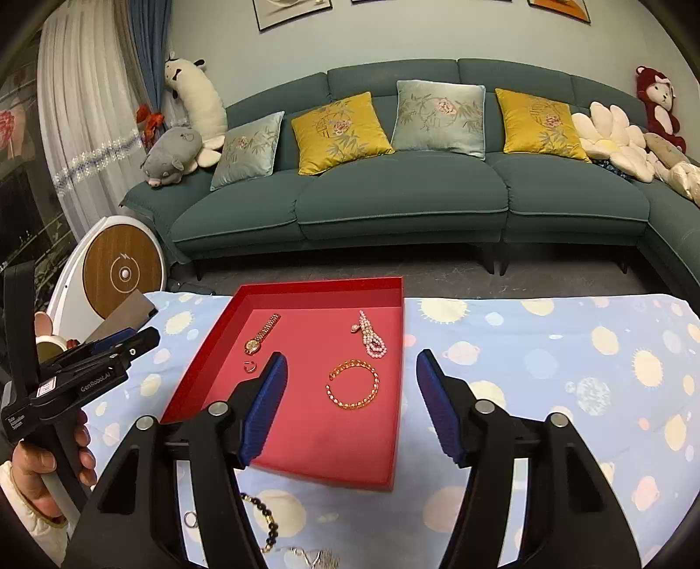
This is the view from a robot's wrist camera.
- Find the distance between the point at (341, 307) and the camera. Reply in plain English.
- That's 372 mm.
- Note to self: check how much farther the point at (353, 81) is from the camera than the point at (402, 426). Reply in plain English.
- Around 898 mm deeper.
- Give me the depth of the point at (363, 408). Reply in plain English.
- Depth: 250 mm.
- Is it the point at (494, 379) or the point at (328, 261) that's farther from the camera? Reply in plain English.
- the point at (328, 261)
